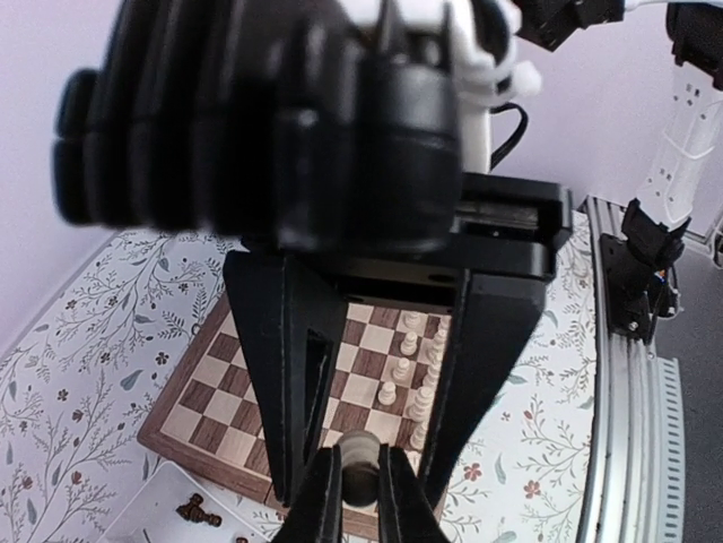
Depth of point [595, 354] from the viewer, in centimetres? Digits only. 40.1
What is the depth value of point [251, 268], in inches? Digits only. 4.1
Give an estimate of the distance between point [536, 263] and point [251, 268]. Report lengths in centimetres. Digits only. 7.6
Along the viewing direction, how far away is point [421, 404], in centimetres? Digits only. 33.8
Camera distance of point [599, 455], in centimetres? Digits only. 31.3
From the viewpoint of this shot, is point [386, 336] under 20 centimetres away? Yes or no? no
